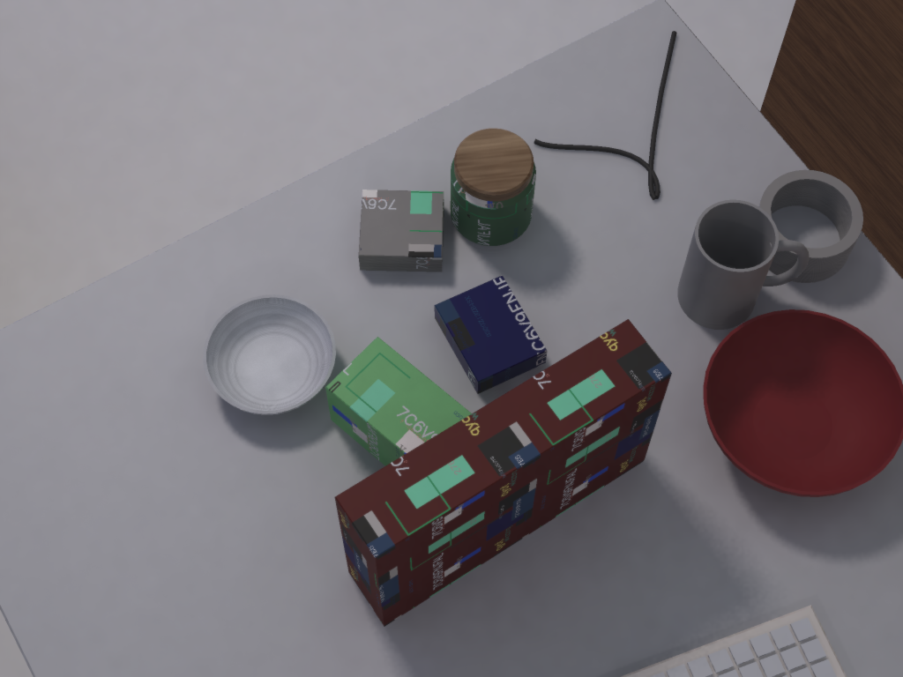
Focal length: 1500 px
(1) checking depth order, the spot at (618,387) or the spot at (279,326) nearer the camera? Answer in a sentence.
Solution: The spot at (618,387) is in front.
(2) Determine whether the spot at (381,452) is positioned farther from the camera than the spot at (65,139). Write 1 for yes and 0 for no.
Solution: 0
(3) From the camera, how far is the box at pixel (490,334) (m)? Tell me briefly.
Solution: Close to 1.37 meters.
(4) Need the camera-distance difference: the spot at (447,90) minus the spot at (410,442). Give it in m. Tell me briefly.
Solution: Approximately 1.25 meters.
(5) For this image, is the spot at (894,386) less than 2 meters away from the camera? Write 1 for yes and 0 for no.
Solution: 1
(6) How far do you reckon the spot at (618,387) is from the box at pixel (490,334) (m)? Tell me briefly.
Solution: 0.22 meters or so.
